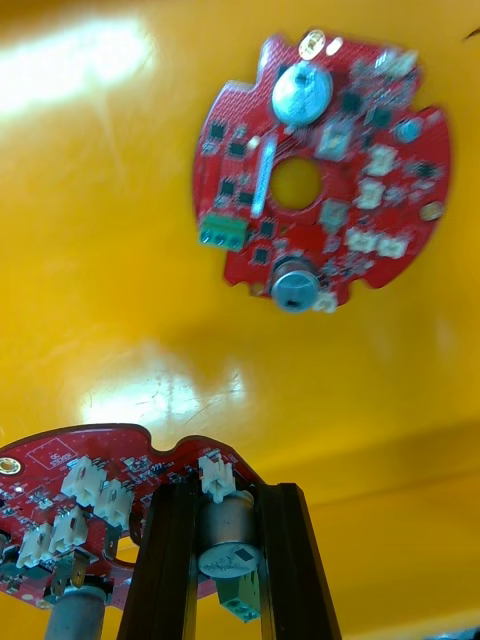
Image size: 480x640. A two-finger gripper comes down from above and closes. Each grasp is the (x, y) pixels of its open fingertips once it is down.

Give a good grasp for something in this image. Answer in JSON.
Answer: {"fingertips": [[264, 43], [328, 149]]}

